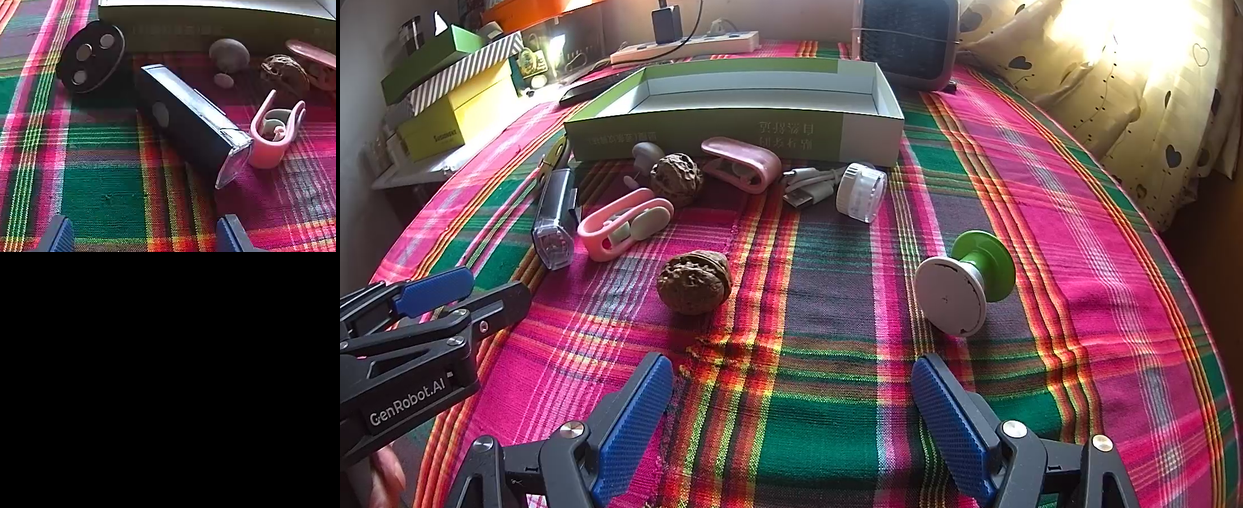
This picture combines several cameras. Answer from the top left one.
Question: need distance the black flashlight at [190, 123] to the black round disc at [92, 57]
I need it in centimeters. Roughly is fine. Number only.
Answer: 7

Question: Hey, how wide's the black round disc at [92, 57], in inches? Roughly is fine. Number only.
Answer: 2

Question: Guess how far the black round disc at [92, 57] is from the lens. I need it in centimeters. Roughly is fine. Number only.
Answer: 17

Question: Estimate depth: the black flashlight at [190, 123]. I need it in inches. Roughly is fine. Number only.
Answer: 5

